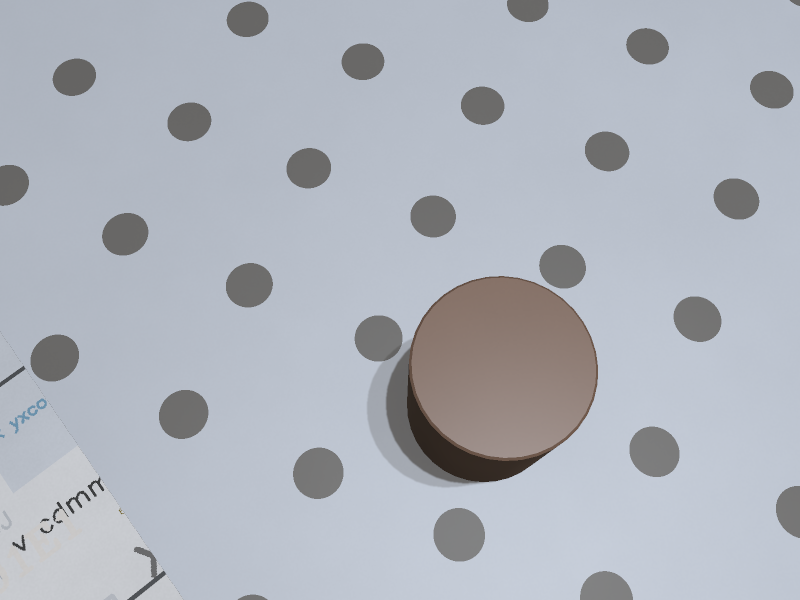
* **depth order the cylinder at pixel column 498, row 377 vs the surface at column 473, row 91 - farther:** surface at column 473, row 91
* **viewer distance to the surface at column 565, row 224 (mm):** 277
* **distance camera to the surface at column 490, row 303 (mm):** 208
